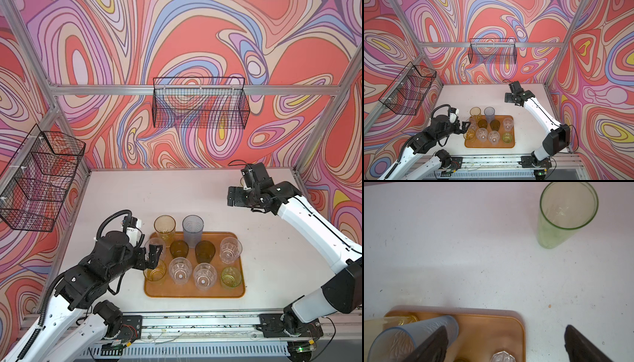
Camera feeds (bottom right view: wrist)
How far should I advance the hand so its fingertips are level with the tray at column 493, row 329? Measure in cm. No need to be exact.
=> roughly 14 centimetres
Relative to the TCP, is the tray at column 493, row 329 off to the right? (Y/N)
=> N
